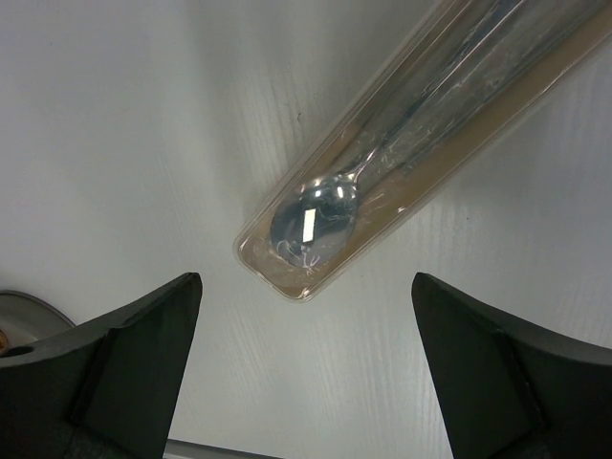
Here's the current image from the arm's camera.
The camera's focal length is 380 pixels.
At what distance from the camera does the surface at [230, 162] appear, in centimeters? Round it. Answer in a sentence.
Seen from the camera, the surface at [230, 162] lies at a depth of 19 centimeters.

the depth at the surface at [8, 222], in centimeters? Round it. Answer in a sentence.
Seen from the camera, the surface at [8, 222] lies at a depth of 26 centimeters.

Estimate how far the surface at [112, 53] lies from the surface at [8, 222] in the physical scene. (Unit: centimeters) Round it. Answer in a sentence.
As the crow flies, the surface at [8, 222] to the surface at [112, 53] is 16 centimeters.

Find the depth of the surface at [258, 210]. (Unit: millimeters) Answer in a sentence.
Measured from the camera, the surface at [258, 210] is 203 millimeters away.

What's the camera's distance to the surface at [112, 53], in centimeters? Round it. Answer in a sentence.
The surface at [112, 53] appears at a camera distance of 18 centimeters.

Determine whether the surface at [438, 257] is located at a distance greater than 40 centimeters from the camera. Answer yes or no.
no

